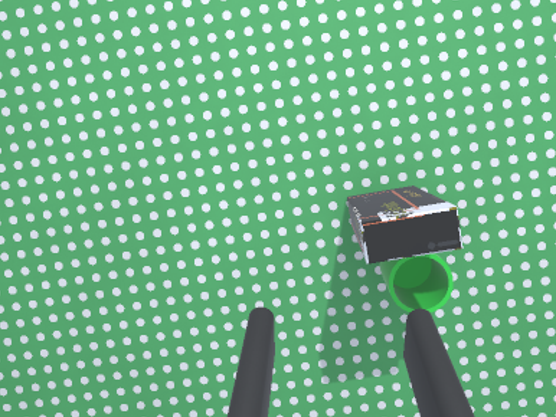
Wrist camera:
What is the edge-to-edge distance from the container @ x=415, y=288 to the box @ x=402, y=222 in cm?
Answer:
1.1
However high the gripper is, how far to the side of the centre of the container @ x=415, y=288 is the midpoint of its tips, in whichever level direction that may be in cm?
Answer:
4.4
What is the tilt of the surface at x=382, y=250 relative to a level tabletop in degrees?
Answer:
0
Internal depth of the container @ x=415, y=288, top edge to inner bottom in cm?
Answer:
3.2
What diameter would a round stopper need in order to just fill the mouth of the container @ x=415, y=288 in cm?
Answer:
2.7
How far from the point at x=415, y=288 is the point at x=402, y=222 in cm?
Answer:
9.3
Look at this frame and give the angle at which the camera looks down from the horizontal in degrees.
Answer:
80
